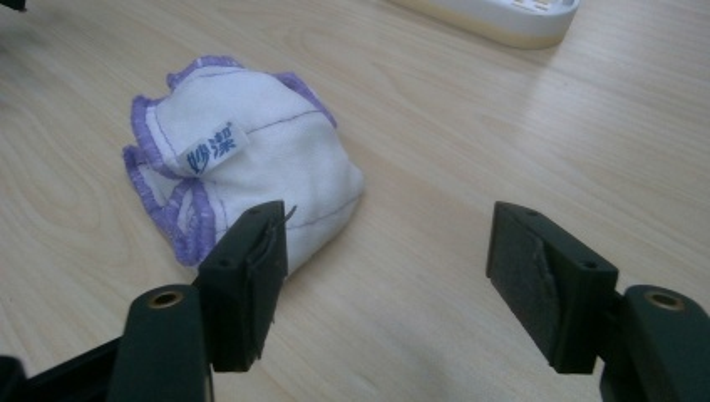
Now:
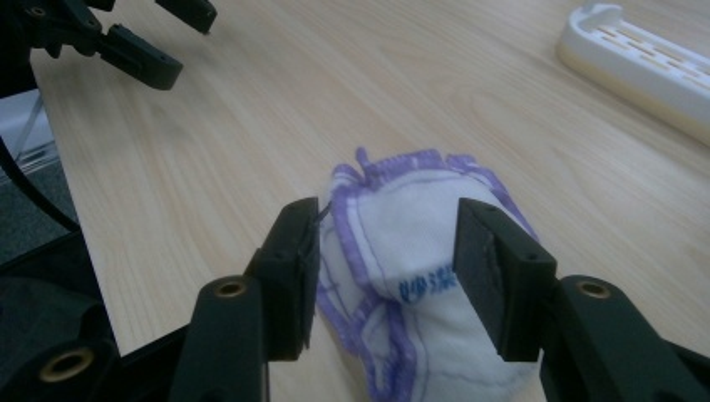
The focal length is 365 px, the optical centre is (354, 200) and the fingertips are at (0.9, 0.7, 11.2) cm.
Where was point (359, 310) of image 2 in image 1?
[171, 200]
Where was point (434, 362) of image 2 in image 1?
[231, 218]
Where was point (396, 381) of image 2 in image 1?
[199, 240]
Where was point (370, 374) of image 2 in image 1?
[180, 243]
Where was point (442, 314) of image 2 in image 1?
[235, 177]
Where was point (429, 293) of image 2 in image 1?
[213, 158]
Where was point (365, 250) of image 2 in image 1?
[160, 140]
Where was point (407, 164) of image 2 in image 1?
[193, 65]
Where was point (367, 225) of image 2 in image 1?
[162, 121]
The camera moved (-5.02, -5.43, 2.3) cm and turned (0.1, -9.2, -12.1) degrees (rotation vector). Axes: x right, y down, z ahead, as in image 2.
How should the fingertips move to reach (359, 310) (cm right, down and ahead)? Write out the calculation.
Same point in image 1: (171, 200)
Lens distortion: small
Corrected for the turn = (171, 200) rotated by (-0.1, 9.2, 12.1) degrees = (243, 171)
Shift in y = 171 - 310 = -139 px
Pixels from centre = 171 - 200 = -29 px
Depth = (focal length · move down - pixels from centre · move ahead) / shift = (365 · (-5.43) - (-29) · 2.3) / (-139) = (-1981.95 - (-66.7)) / (-139) = -1915.25 / (-139) = 13.8 cm
Right of the camera = (x - centre x) · depth / focal length = (359 - 354) · 13.8 / 365 = 0.2 cm
Down from the camera = (y - centre y) · depth / focal length = (310 - 200) · 13.8 / 365 = 4.2 cm
Offset = (right, down, depth) - fingertips = (0.2, 4.2, 13.8) - (0.9, 0.7, 11.2) = (-0.7, 3.5, 2.6) cm
Between the fingers? no
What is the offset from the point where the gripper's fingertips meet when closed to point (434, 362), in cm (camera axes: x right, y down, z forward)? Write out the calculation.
Same point in image 1: (231, 218)
Lens distortion: small
Corrected for the turn = (231, 218) rotated by (-0.1, 9.2, 12.1) degrees = (292, 199)
Shift in y = 199 - 362 = -163 px
Pixels from centre = 199 - 200 = -1 px
Depth = (focal length · move down - pixels from centre · move ahead) / shift = (365 · (-5.43) - (-1) · 2.3) / (-163) = (-1981.95 - (-2.3)) / (-163) = -1979.65 / (-163) = 12.1 cm
Right of the camera = (x - centre x) · depth / focal length = (434 - 354) · 12.1 / 365 = 2.7 cm
Down from the camera = (y - centre y) · depth / focal length = (362 - 200) · 12.1 / 365 = 5.4 cm
Offset = (right, down, depth) - fingertips = (2.7, 5.4, 12.1) - (0.9, 0.7, 11.2) = (1.8, 4.7, 0.9) cm
Between the fingers? no
